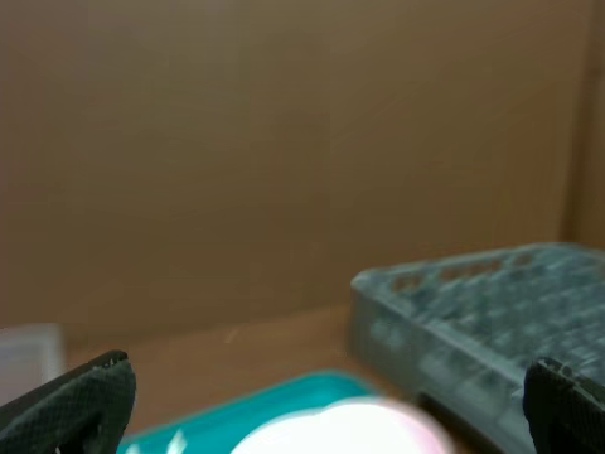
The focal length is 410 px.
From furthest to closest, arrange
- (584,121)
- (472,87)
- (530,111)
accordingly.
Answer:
1. (584,121)
2. (530,111)
3. (472,87)

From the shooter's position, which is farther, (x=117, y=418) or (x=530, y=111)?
(x=530, y=111)

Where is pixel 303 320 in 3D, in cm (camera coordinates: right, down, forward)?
(0.2, 15.4, 67.3)

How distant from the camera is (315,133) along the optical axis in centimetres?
65.4

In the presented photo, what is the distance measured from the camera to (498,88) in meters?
0.778

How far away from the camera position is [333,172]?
0.682 m

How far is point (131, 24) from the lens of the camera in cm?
52.9

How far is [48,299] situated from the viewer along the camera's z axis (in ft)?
1.860

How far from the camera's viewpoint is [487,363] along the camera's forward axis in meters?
0.373

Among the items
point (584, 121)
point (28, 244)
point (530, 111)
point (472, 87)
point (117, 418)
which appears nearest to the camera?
point (117, 418)

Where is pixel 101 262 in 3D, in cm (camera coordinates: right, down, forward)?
(-27.4, 4.9, 58.0)

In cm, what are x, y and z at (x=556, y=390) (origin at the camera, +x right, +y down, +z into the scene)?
(5.2, 3.3, 8.0)

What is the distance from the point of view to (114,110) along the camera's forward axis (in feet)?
1.785

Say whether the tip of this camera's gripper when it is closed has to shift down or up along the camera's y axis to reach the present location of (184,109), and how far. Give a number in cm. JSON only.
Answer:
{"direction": "up", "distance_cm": 19.6}

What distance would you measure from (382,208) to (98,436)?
0.680 m

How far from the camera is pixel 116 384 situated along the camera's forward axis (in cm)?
9.1

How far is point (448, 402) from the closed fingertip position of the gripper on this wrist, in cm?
38.6

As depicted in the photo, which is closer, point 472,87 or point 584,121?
point 472,87

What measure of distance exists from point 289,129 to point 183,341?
0.353 m

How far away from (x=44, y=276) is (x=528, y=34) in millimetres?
931

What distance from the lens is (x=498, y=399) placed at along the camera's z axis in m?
0.365

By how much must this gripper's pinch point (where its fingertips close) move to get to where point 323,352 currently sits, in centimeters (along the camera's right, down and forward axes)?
(2.4, 14.4, 48.4)

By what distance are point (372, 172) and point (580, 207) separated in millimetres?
623

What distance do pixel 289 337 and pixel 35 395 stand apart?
566 mm

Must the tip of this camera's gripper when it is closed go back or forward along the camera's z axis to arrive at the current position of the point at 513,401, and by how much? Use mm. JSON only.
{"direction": "forward", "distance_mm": 255}

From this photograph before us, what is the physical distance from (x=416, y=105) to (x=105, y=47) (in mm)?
485

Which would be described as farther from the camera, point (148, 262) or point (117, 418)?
point (148, 262)
